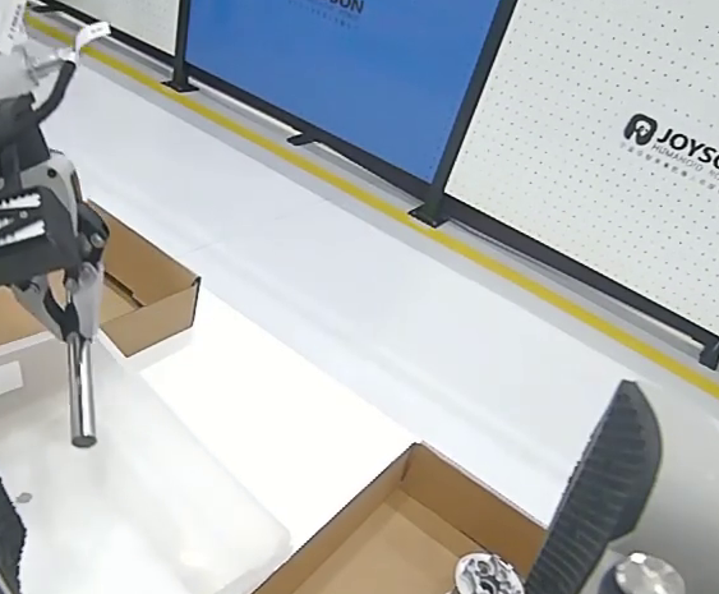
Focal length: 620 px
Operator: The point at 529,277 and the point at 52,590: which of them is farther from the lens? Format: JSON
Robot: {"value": "point at 529,277"}
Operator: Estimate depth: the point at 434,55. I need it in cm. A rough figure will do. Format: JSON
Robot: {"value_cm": 217}
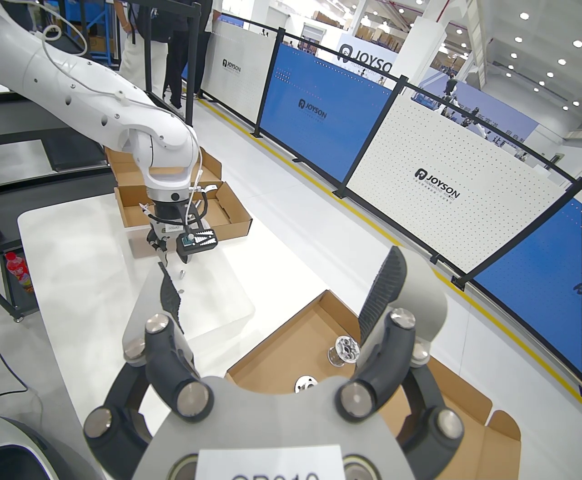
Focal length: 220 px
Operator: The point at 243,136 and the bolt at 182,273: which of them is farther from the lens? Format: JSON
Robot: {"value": "point at 243,136"}
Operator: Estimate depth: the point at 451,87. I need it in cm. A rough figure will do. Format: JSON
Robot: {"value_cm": 325}
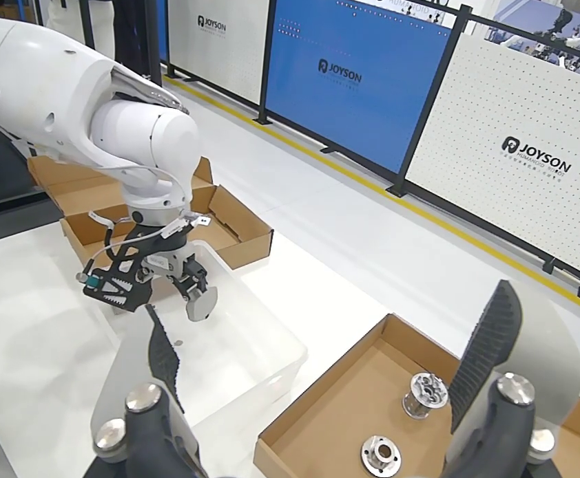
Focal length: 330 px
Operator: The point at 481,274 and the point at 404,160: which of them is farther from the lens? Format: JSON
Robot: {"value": "point at 404,160"}
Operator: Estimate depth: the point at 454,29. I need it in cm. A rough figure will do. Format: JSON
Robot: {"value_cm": 169}
